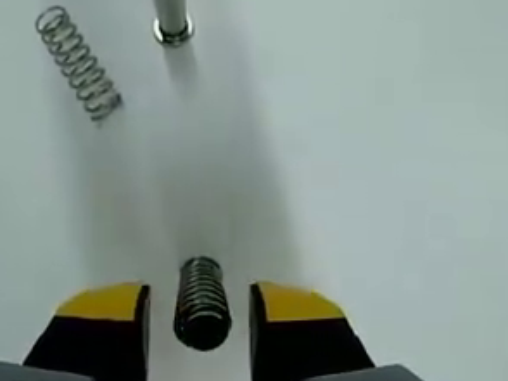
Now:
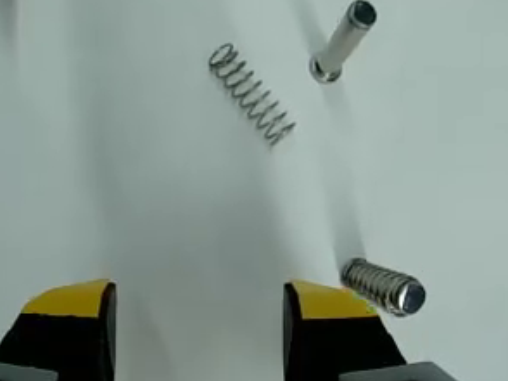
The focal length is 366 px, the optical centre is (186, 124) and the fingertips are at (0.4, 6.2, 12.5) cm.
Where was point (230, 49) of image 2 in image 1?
[60, 13]
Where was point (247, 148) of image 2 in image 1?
[72, 122]
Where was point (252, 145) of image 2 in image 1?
[79, 120]
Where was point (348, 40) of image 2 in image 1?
out of view
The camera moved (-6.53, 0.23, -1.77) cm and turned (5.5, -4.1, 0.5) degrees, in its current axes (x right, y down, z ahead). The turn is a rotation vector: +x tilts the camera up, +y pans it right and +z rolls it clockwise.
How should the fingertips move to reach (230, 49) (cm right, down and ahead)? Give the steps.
Match in image 1: (60, 13)
Lens distortion: large, but it has little effect on this depth
Corrected for the turn = (60, 13) rotated by (-5.5, 4.1, -0.5) degrees = (90, 53)
Shift in x = 90 − 230 = -140 px
Pixels from centre = 90 − 186 = -96 px
Depth = (focal length × move right − pixels from centre × move ahead) ÷ shift = (366 × (-6.53) − (-96) × (-1.77)) ÷ (-140) = (-2389.98 − 169.92) ÷ (-140) = -2559.9 ÷ (-140) = 18.3 cm
Right of the camera = (x − centre x) × depth ÷ focal length = (230 − 186) × 18.3 ÷ 366 = 2.2 cm
Down from the camera = (y − centre y) × depth ÷ focal length = (49 − 124) × 18.3 ÷ 366 = -3.8 cm
From the fingertips = (right, down, depth) − fingertips = (2.2, -3.8, 18.3) − (0.4, 6.2, 12.5) = (1.8, -10.0, 5.8) cm
Between the fingers? no
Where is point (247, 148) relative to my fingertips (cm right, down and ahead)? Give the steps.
Match in image 1: (72, 122)
Lens distortion: small
Corrected for the turn = (72, 122) rotated by (-5.5, 4.1, -0.5) degrees = (100, 158)
Shift in x = 100 − 247 = -147 px
Pixels from centre = 100 − 186 = -86 px
Depth = (focal length × move right − pixels from centre × move ahead) ÷ shift = (366 × (-6.53) − (-86) × (-1.77)) ÷ (-147) = (-2389.98 − 152.22) ÷ (-147) = -2542.2 ÷ (-147) = 17.3 cm
Right of the camera = (x − centre x) × depth ÷ focal length = (247 − 186) × 17.3 ÷ 366 = 2.9 cm
Down from the camera = (y − centre y) × depth ÷ focal length = (148 − 124) × 17.3 ÷ 366 = 1.1 cm
From the fingertips = (right, down, depth) − fingertips = (2.9, 1.1, 17.3) − (0.4, 6.2, 12.5) = (2.5, -5.1, 4.8) cm
Between the fingers? no
